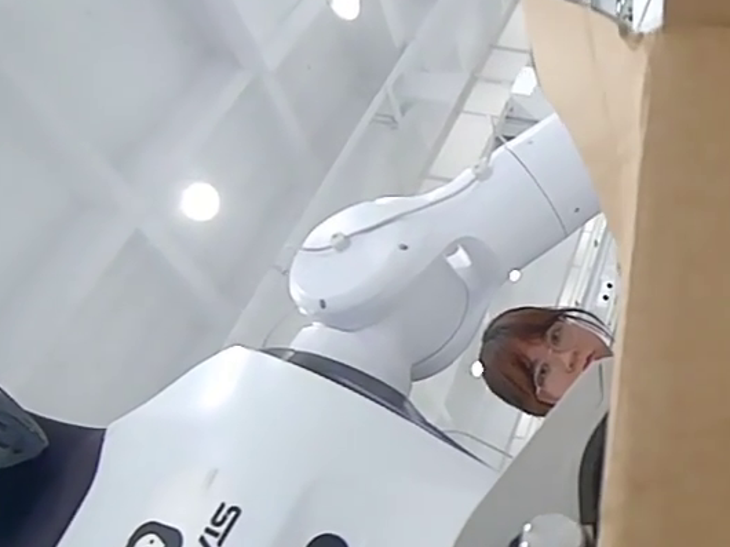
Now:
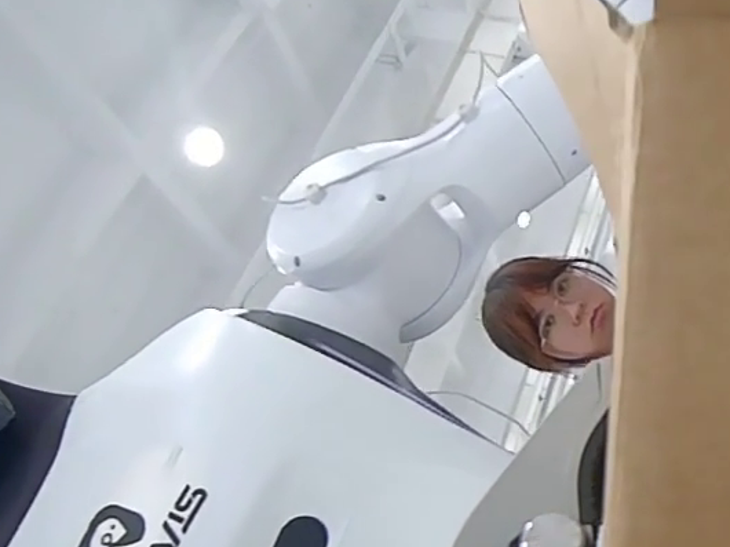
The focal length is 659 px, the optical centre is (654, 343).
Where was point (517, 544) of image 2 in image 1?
on the gripper
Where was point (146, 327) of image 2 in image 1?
[134, 378]
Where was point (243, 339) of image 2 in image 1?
[270, 373]
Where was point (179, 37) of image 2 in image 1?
[179, 96]
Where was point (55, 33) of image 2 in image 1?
[57, 90]
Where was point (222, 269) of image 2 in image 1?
[214, 321]
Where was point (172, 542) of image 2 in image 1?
out of view
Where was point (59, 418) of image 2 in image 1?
[91, 448]
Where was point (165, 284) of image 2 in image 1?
[155, 336]
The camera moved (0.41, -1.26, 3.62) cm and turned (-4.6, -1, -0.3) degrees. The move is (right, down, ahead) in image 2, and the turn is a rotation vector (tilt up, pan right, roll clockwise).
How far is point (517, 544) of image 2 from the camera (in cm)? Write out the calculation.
Match in image 1: it moves with the camera, so can't triangulate
Depth ≈ 8.0 cm
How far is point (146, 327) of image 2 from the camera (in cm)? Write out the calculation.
Match in image 1: (134, 378)
Lens distortion: too large to triangulate
Depth ≈ 407.1 cm
